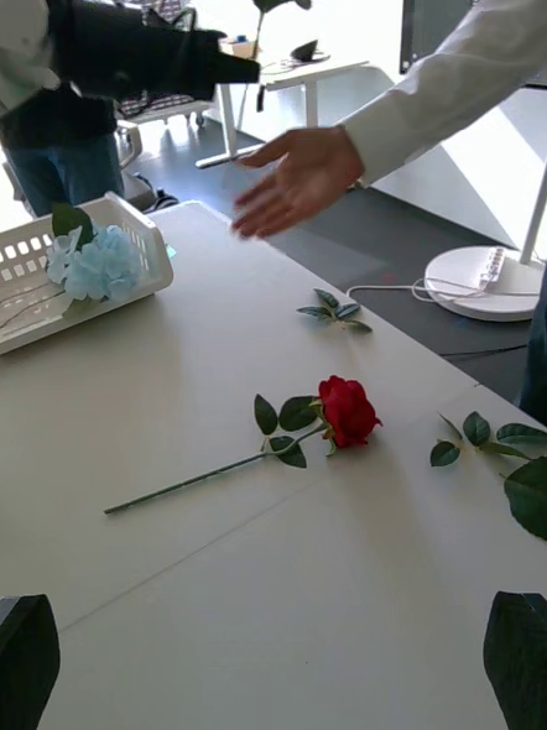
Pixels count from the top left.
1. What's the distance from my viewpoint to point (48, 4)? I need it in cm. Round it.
44 cm
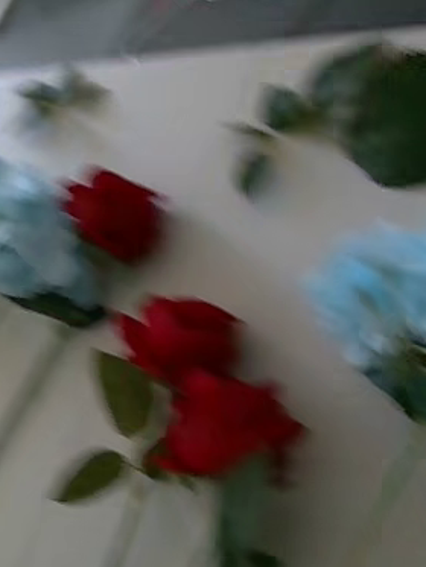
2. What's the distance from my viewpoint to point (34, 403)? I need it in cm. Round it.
51 cm
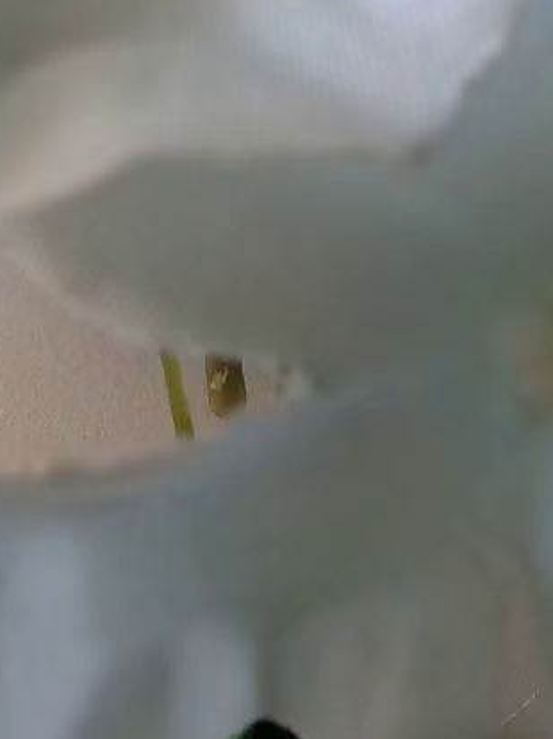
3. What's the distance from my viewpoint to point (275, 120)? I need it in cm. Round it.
11 cm
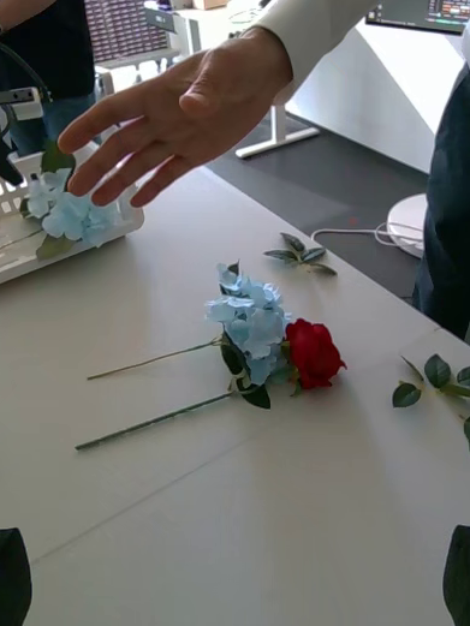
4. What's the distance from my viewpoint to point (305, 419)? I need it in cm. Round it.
57 cm
